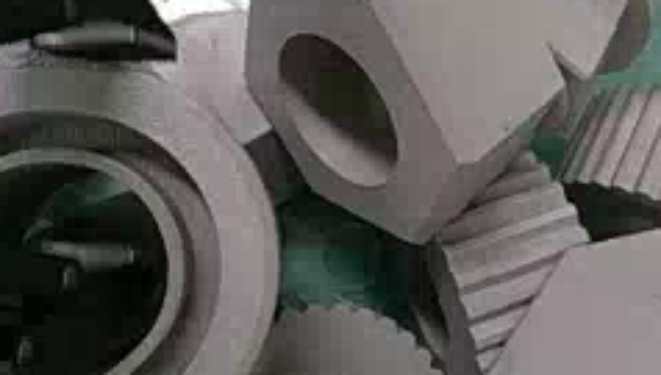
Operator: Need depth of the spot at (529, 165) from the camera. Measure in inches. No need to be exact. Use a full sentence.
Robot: The camera sees the spot at (529, 165) at a depth of 8 inches.
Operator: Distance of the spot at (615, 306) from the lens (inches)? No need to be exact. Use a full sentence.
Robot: The camera is separated from the spot at (615, 306) by 6 inches.
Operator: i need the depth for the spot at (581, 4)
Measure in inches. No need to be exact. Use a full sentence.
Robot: The spot at (581, 4) has a depth from the camera of 7 inches.
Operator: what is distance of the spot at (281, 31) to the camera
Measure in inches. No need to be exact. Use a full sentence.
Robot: The z-distance from the camera to the spot at (281, 31) is 7 inches.
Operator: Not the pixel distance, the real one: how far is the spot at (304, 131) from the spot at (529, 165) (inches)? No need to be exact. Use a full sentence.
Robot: A straight line from the spot at (304, 131) to the spot at (529, 165) would be 3 inches long.
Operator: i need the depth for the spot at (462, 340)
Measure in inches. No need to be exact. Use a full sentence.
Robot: Seen from the camera, the spot at (462, 340) lies at a depth of 8 inches.
